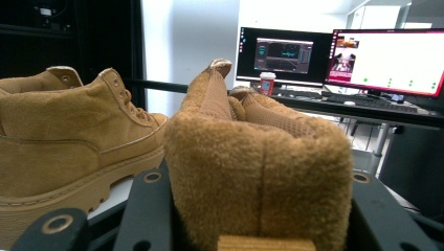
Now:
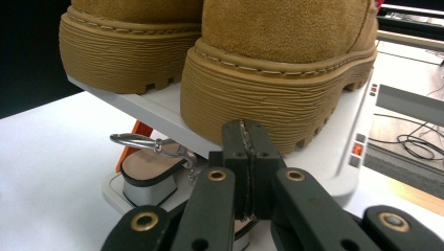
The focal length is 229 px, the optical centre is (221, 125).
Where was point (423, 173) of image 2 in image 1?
hidden
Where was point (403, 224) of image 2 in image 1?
on the gripper
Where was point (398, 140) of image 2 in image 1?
hidden
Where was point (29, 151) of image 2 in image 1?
out of view
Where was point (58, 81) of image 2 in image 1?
out of view
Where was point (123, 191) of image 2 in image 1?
out of view
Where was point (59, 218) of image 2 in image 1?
out of view
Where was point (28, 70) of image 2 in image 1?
out of view
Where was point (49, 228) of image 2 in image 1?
out of view
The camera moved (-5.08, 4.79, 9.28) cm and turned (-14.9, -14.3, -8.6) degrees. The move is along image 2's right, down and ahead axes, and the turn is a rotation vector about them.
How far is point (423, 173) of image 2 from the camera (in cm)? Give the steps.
Same point in image 1: hidden, so can't triangulate
Depth ≈ 134.5 cm
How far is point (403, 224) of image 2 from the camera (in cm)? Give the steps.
Same point in image 1: it moves with the camera, so can't triangulate
Depth ≈ 5.3 cm
